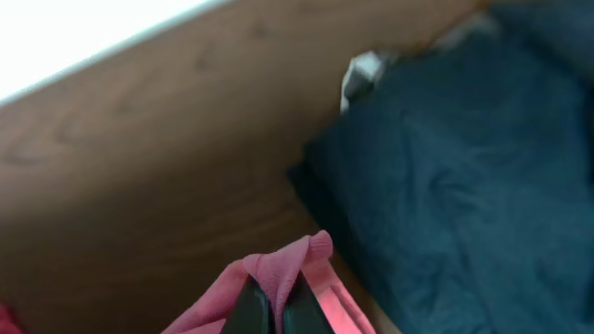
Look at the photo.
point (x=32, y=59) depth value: 19.1 inches
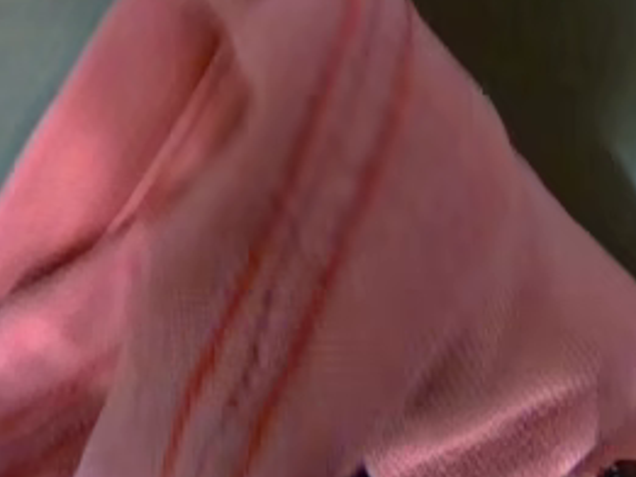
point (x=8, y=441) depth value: 4.9 inches
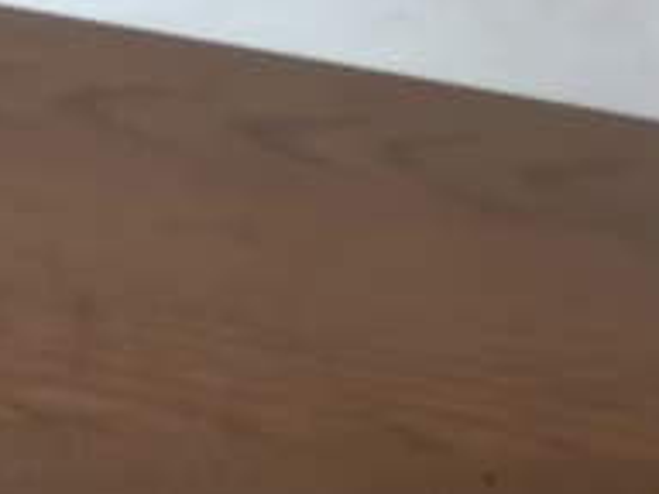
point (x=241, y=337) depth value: 22.0 inches
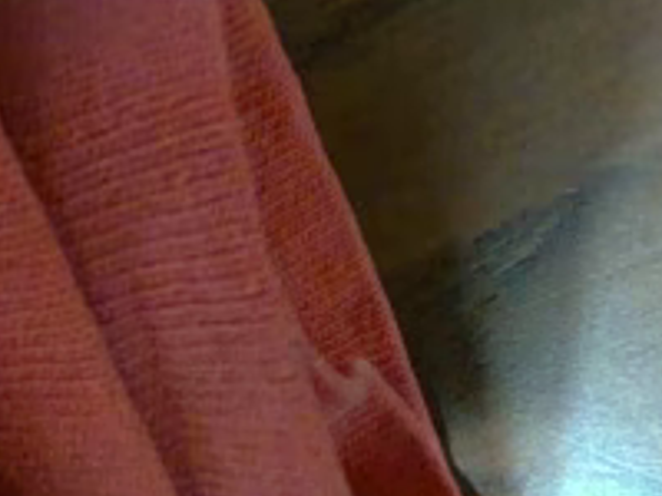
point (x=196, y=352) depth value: 2.6 inches
